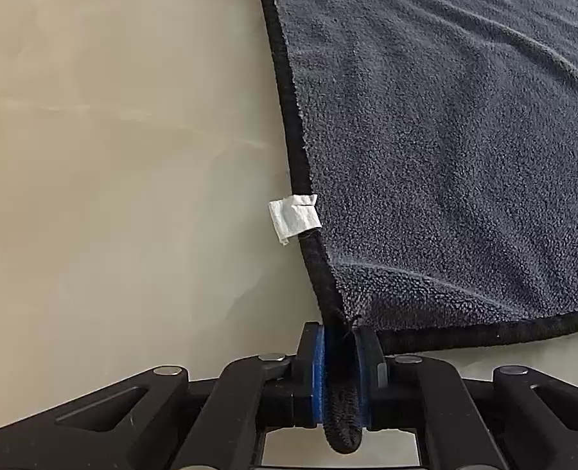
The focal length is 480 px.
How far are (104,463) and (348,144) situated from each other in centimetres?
18.5

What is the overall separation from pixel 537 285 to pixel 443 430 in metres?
0.127

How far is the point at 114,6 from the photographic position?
1.080ft

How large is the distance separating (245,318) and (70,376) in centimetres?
7.3

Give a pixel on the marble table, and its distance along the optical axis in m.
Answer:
[46,123], 0.251 m

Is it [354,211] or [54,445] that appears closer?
[54,445]

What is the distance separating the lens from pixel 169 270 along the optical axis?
193 mm

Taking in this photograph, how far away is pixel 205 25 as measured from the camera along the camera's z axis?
30.1 centimetres

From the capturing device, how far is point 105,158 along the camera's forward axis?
0.759 feet

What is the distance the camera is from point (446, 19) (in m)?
0.293

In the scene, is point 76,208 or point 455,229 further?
point 76,208

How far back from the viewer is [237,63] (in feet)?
0.896

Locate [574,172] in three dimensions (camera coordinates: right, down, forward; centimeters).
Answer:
(14.2, -3.1, 20.9)

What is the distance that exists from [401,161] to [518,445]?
160mm

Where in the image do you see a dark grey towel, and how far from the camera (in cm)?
[472, 123], 22.9 cm

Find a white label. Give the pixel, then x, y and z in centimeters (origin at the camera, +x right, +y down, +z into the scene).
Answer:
[294, 217], at (0.2, -0.7, 19.9)

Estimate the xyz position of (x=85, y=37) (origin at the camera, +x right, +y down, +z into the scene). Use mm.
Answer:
(-150, -140, 305)

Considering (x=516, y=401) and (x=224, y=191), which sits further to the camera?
(x=224, y=191)

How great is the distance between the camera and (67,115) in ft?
0.832

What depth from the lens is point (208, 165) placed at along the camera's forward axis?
0.740ft
